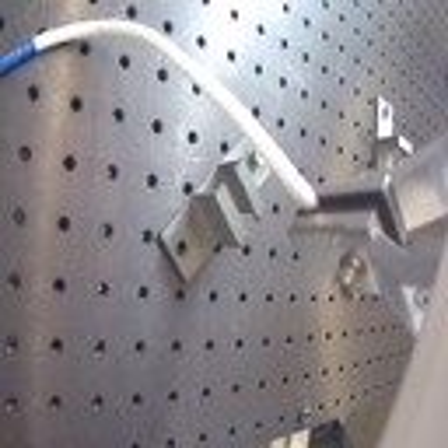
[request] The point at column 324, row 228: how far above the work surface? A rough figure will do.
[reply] 12 cm
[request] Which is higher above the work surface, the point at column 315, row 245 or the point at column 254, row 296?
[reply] the point at column 315, row 245
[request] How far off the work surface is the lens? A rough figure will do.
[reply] 20 cm
